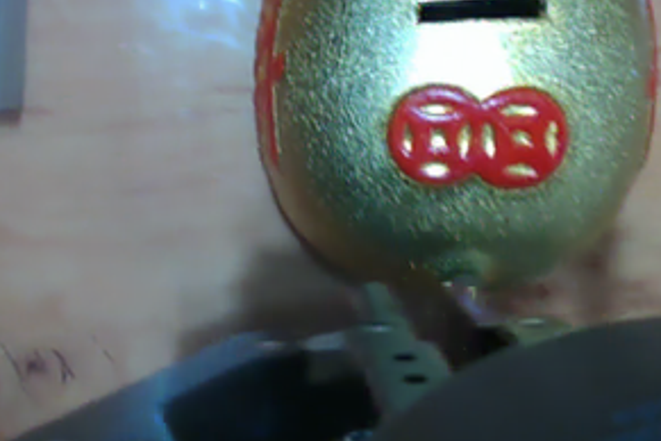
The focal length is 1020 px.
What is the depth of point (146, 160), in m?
0.42
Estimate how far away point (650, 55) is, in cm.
32.0
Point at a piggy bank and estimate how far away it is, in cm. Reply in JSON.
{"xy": [457, 78], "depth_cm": 29.2}
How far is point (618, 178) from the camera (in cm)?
31.5
